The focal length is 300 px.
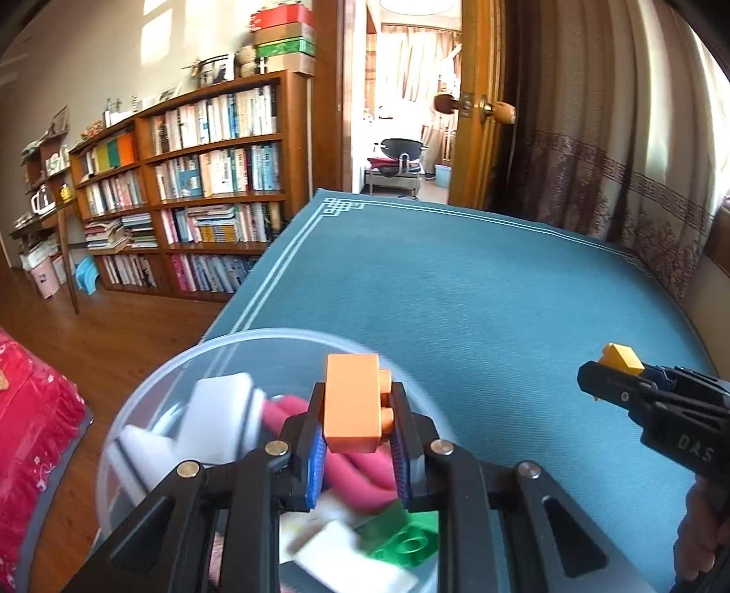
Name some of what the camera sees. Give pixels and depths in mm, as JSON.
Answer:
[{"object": "orange brick", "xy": [354, 403], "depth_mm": 98}, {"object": "tub", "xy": [138, 411], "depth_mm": 141}]

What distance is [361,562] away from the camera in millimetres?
92

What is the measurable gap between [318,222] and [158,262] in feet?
4.72

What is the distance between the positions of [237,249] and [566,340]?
1.31 m

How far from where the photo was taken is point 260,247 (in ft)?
4.09

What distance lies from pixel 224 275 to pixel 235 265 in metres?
0.10

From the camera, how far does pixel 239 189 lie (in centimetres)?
113.5

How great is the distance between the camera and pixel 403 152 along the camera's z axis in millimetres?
2545

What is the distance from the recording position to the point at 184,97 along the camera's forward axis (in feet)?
2.76

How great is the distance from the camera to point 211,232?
1259mm

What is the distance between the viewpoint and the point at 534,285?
0.33 m

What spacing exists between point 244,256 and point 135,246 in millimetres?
754

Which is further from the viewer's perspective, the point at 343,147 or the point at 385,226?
the point at 343,147

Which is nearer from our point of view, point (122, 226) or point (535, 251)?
point (535, 251)

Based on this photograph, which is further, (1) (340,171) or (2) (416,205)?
(1) (340,171)

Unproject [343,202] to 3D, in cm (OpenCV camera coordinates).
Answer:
(-3.9, -17.0, 51.2)

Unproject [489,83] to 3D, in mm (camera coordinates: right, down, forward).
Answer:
(281, -487, 489)

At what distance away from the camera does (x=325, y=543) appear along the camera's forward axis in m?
0.10
